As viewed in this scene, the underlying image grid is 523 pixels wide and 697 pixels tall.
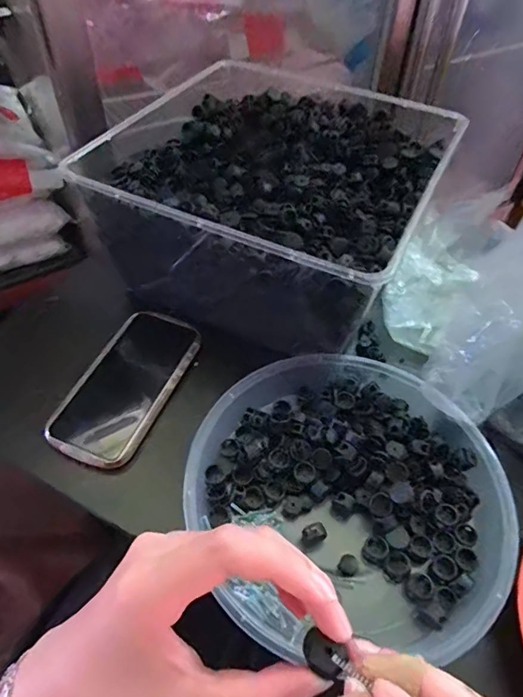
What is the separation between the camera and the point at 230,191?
475 millimetres

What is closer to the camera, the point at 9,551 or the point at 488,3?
the point at 9,551

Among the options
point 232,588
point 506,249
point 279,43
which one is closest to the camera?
point 232,588

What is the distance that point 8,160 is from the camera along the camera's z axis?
2.620 ft

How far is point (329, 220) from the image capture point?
426 mm

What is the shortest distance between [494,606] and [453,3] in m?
0.877

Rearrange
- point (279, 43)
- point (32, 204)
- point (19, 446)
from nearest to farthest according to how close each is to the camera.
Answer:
point (19, 446) → point (32, 204) → point (279, 43)

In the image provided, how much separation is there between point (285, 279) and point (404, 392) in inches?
6.69

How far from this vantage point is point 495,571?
0.316 m

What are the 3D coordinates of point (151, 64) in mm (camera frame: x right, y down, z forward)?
(-200, -517, 851)

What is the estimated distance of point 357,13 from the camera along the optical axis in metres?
1.011

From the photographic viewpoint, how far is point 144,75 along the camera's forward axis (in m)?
0.862

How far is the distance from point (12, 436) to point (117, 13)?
69.6 centimetres

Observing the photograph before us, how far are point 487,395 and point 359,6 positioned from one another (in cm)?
98.8

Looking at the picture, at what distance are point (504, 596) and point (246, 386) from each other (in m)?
0.233

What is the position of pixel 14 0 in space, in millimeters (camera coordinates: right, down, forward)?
(-367, -516, 695)

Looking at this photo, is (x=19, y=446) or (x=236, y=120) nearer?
(x=236, y=120)

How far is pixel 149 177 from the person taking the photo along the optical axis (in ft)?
1.529

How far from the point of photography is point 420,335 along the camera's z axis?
470 millimetres

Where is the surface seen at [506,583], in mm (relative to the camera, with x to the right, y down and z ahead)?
(159, 153, 304)

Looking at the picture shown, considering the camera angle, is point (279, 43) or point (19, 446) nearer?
point (19, 446)

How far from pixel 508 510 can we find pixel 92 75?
0.674 m

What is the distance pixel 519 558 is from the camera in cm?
32.4
